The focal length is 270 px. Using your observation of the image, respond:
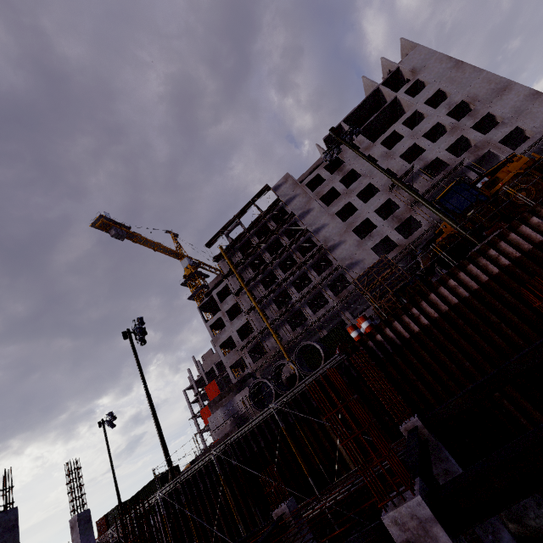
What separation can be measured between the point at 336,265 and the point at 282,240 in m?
10.3

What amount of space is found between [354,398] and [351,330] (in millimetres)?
10440

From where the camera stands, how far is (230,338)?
153 feet

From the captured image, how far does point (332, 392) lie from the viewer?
4273mm

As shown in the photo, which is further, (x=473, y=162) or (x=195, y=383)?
(x=195, y=383)

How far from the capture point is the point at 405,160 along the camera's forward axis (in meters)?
42.2

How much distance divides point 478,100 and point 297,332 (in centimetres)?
4006

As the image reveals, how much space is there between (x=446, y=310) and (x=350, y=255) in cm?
2766

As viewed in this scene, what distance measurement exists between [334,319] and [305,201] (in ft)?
64.2

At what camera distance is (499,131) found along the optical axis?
34438 mm

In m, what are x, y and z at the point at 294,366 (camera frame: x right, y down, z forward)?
(1.27, 5.13, 14.73)

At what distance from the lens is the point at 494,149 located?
34.2 m

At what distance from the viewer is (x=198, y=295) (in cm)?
6438

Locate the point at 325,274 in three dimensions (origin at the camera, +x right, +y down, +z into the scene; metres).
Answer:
(7.93, 0.44, 39.94)

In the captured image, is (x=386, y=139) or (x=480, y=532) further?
(x=386, y=139)

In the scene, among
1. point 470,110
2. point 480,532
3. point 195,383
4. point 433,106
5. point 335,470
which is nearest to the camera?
point 480,532

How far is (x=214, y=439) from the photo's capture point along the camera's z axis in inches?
2813

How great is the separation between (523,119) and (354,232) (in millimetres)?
23905

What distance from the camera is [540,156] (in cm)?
1370

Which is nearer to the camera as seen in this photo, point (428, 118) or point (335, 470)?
point (335, 470)

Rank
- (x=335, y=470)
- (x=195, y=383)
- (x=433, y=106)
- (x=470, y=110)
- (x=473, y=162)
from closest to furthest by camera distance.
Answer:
1. (x=335, y=470)
2. (x=473, y=162)
3. (x=470, y=110)
4. (x=433, y=106)
5. (x=195, y=383)

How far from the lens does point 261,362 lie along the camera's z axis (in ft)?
134

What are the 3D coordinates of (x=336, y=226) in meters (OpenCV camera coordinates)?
(9.83, -6.75, 41.12)
